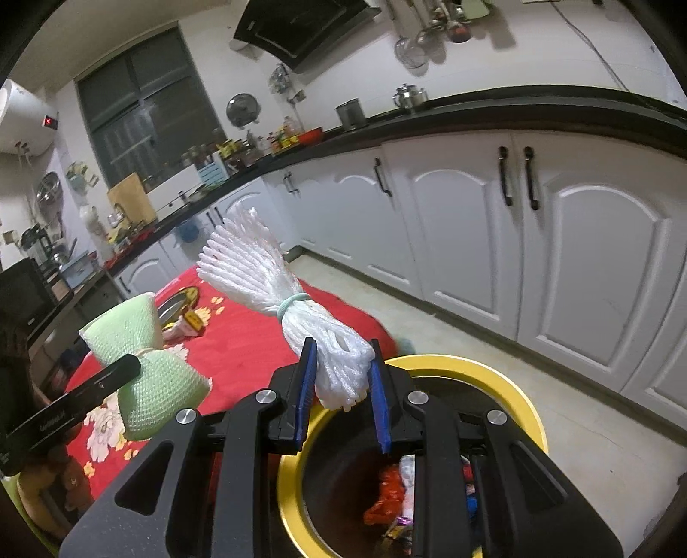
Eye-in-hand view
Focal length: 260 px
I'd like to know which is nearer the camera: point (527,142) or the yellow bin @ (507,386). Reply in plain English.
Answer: The yellow bin @ (507,386), it seems.
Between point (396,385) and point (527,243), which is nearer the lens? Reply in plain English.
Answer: Point (396,385) is nearer.
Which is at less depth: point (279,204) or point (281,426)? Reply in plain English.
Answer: Point (281,426), by the look of it.
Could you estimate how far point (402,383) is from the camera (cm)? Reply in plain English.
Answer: I'd estimate 8.8 cm.
